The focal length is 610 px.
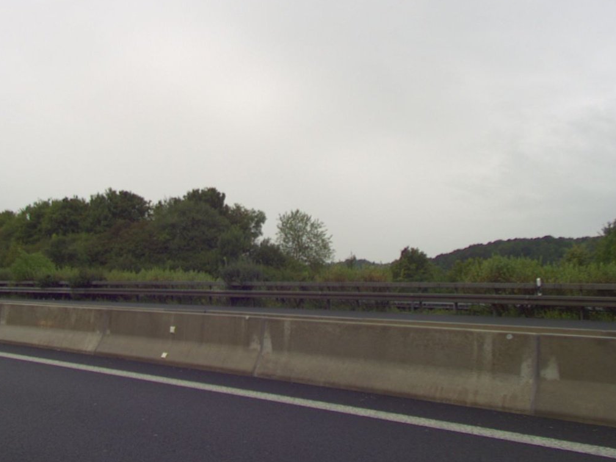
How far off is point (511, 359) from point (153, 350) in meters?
5.35

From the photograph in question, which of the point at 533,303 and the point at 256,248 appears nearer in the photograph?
the point at 533,303

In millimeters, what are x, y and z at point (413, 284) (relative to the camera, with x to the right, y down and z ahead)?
(3900, 1996, 24091)

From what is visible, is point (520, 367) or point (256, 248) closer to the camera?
point (520, 367)

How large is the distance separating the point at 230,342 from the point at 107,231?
66622 mm

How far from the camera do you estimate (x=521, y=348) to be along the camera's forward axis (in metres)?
6.75

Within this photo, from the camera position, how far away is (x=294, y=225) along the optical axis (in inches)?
3035

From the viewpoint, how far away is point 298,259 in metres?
77.9

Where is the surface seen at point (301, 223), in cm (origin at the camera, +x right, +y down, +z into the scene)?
(-95, -90, 7712)

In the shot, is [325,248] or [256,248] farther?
[325,248]

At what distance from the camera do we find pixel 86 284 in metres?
34.1

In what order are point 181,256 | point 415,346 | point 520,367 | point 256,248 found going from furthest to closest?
point 256,248
point 181,256
point 415,346
point 520,367

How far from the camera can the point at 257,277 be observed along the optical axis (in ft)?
96.6

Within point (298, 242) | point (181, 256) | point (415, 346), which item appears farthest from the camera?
point (298, 242)

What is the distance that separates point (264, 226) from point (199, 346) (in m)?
64.0

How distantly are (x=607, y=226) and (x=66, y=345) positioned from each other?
166ft

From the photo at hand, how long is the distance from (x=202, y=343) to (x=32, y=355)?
356 cm

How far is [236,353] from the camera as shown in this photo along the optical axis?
8.60 meters

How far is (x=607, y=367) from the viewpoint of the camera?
20.8ft

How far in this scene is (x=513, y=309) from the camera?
76.1 ft

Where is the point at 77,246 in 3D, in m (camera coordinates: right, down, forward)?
(-28.56, 1.85, 72.29)

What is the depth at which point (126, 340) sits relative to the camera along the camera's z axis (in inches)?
392

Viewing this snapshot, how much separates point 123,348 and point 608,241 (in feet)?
139
